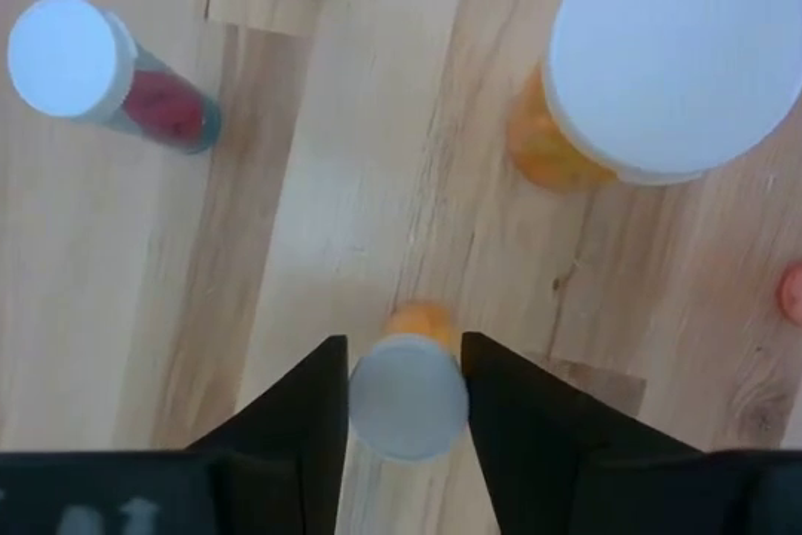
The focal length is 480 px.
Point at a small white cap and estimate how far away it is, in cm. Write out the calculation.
Position in the image: (73, 51)
Endpoints: (7, 50), (132, 67)
Size in pixels = √((132 - 7)² + (67 - 50)²) = 126 px
Actual size ≈ 2.8 cm
Depth = focal length × actual size / size in pixels = 480 × 2.8 / 126 = 10.7 cm
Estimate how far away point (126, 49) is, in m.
0.109
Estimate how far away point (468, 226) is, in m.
0.159
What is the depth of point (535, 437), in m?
0.068
